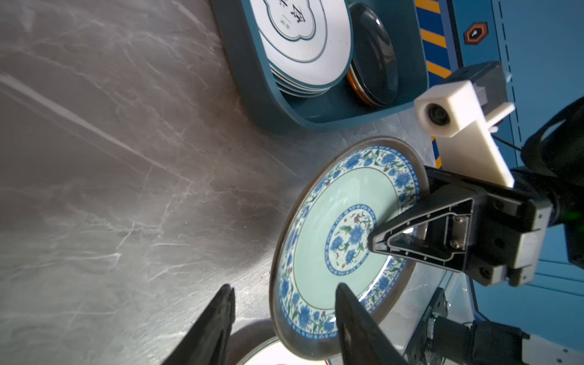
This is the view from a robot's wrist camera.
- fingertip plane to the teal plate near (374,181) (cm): 8
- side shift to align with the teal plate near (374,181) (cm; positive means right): 7
